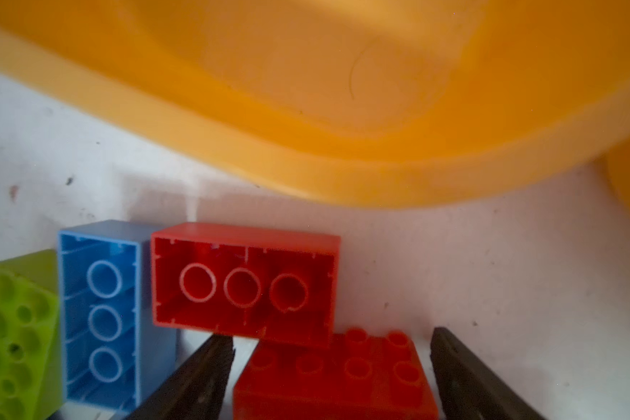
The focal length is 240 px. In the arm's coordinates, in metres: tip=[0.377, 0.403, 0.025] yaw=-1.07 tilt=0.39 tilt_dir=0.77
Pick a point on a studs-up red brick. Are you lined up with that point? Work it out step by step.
Studs-up red brick: at (333, 381)
Spot straight below the gripper: (326, 341)
Error right in the picture ≈ 0.004 m
Error up in the picture ≈ -0.003 m
Picture right, in the arm's axes = (cos(yaw), sin(yaw)) = (cos(-1.07), sin(-1.07)) = (0.480, -0.877)
Picture up, in the arm's axes = (-sin(yaw), cos(yaw)) = (0.877, 0.480)
Move = error right × picture right + error up × picture up = 0.004 × (0.480, -0.877) + (-0.003) × (0.877, 0.480) = (-0.001, -0.005) m
New position = tip + move = (0.377, 0.403) + (-0.001, -0.005) = (0.376, 0.398) m
Distance to move = √((-0.001)² + (-0.005)²) = 0.005 m
Lined up (within 0.02 m)? 0.005 < 0.02, so yes
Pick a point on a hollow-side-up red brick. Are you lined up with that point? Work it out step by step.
Hollow-side-up red brick: at (245, 284)
Spot straight below the gripper: (326, 341)
Error right in the picture ≈ -0.029 m
Error up in the picture ≈ 0.023 m
Picture right, in the arm's axes = (cos(yaw), sin(yaw)) = (cos(-1.07), sin(-1.07)) = (0.480, -0.877)
Picture up, in the arm's axes = (-sin(yaw), cos(yaw)) = (0.877, 0.480)
Move = error right × picture right + error up × picture up = -0.029 × (0.480, -0.877) + 0.023 × (0.877, 0.480) = (0.006, 0.036) m
New position = tip + move = (0.377, 0.403) + (0.006, 0.036) = (0.383, 0.439) m
Distance to move = √(0.006² + 0.036²) = 0.036 m
Lined up (within 0.02 m)? 0.036 ≥ 0.02, so no
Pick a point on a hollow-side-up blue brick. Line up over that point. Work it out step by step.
Hollow-side-up blue brick: at (104, 313)
Spot straight below the gripper: (326, 341)
Error right in the picture ≈ -0.086 m
Error up in the picture ≈ 0.010 m
Picture right, in the arm's axes = (cos(yaw), sin(yaw)) = (cos(-1.07), sin(-1.07)) = (0.480, -0.877)
Picture up, in the arm's axes = (-sin(yaw), cos(yaw)) = (0.877, 0.480)
Move = error right × picture right + error up × picture up = -0.086 × (0.480, -0.877) + 0.010 × (0.877, 0.480) = (-0.033, 0.080) m
New position = tip + move = (0.377, 0.403) + (-0.033, 0.080) = (0.344, 0.483) m
Distance to move = √((-0.033)² + 0.080²) = 0.087 m
Lined up before the move (within 0.02 m)? 0.087 ≥ 0.02, so no
